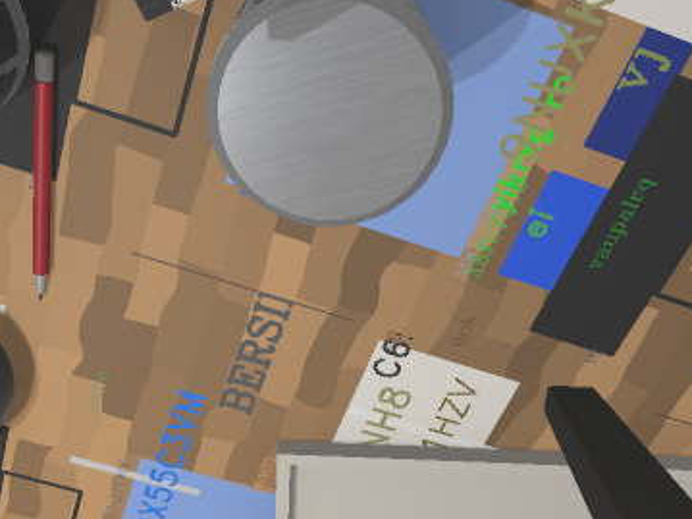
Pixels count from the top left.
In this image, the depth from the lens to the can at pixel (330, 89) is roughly 23 centimetres.
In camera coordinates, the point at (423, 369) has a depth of 41 centimetres.
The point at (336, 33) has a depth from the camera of 22 centimetres.
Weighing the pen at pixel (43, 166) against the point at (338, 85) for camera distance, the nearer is the point at (338, 85).
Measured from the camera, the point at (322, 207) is 25 centimetres away.
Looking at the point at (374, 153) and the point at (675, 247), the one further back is the point at (675, 247).
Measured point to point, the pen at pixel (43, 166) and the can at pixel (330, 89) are 17 centimetres apart.
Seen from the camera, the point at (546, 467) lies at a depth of 43 centimetres.
